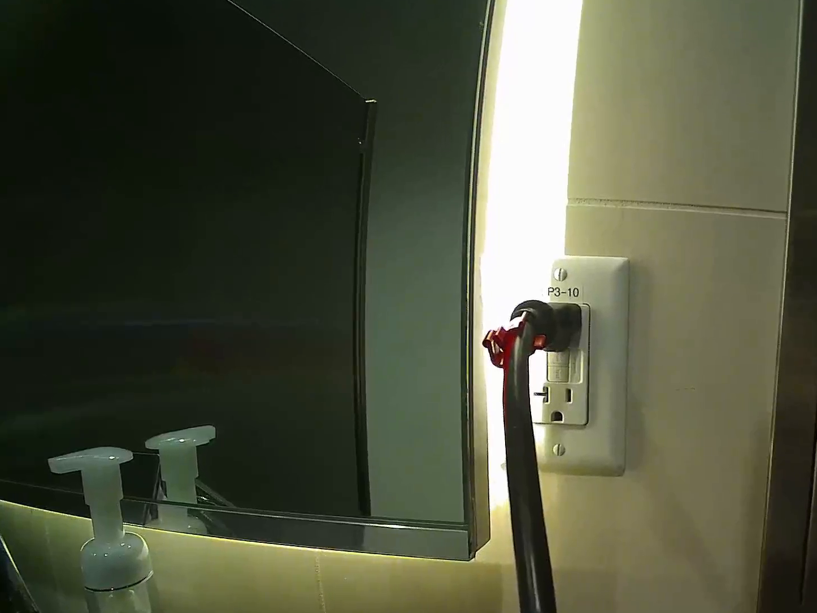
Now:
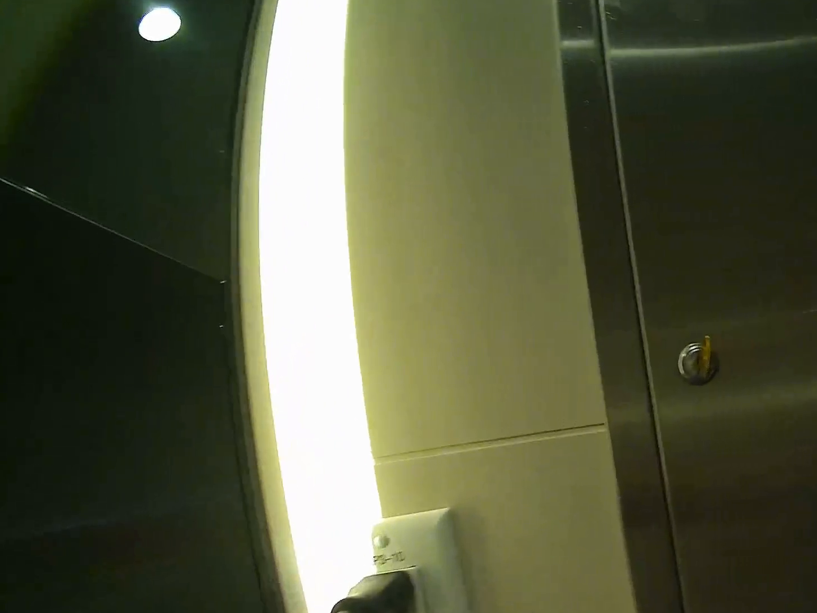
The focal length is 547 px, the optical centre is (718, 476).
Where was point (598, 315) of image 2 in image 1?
[804, 109]
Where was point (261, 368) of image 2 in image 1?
[494, 80]
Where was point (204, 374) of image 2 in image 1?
[443, 70]
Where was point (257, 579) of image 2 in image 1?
[453, 264]
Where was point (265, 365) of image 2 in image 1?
[496, 81]
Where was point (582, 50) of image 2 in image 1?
out of view
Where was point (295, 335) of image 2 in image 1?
[517, 73]
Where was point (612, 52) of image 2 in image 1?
out of view
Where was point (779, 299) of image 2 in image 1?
out of view
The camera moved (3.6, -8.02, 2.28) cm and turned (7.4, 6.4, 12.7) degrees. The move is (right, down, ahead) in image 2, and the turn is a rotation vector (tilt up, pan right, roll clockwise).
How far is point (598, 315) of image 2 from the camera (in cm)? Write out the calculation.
Match in image 1: (804, 109)
Lens distortion: too large to triangulate
Depth ≈ 28.3 cm
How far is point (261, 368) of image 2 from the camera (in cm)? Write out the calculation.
Match in image 1: (494, 80)
Lens distortion: too large to triangulate
Depth ≈ 22.1 cm
